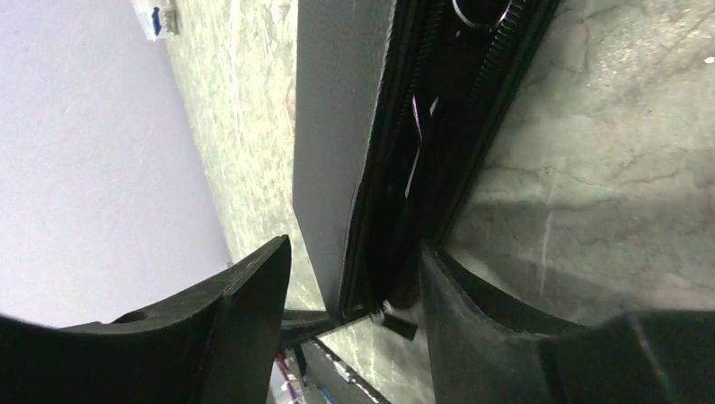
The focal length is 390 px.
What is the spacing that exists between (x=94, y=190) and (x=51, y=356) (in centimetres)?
75.6

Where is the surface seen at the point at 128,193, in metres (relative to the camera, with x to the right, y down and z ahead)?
(-0.405, -0.015, 0.697)

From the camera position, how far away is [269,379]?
0.389 ft

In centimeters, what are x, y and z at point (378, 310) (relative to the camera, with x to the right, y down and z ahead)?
(1.2, 6.0, 21.7)

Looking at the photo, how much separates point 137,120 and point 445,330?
0.749m

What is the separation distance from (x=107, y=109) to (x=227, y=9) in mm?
469

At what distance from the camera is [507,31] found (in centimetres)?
10.3

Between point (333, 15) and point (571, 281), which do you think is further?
point (333, 15)

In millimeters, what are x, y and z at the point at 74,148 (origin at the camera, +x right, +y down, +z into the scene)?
(-472, -89, 655)

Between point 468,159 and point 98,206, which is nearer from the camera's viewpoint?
point 468,159

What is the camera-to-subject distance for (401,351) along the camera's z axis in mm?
232

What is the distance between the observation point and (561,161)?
0.108 meters

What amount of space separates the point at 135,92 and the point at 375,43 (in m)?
0.716

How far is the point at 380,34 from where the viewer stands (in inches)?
4.23

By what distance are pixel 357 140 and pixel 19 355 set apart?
0.352 ft

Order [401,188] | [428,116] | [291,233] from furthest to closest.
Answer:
[291,233] → [401,188] → [428,116]

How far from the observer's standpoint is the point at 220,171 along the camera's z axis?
57.8 centimetres

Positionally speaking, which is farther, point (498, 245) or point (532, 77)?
point (498, 245)

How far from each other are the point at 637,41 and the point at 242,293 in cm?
10.7

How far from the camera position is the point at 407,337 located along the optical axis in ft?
0.714

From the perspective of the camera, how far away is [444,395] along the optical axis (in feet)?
0.319

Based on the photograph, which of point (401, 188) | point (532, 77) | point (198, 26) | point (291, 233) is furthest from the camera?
point (198, 26)

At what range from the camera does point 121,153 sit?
0.688m
